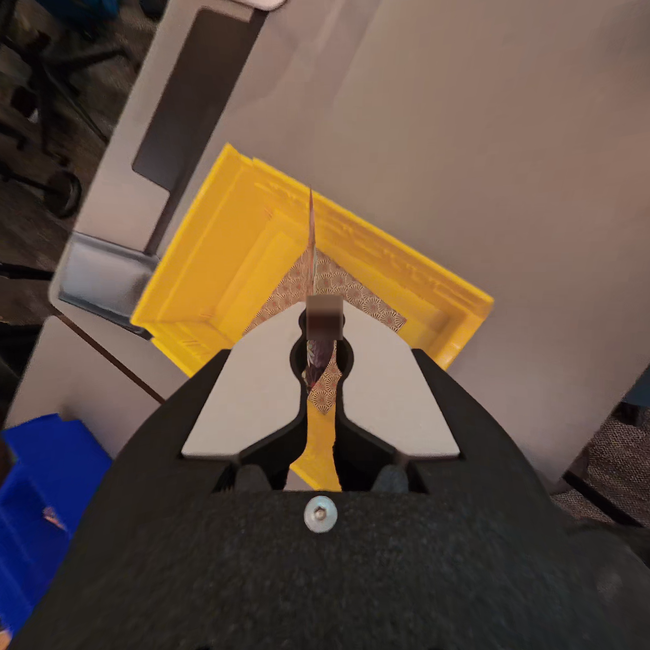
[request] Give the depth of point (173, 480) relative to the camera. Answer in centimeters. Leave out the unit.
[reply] 5.8
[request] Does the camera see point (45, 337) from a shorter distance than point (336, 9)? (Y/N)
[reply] N
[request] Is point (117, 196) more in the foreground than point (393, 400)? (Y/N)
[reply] N
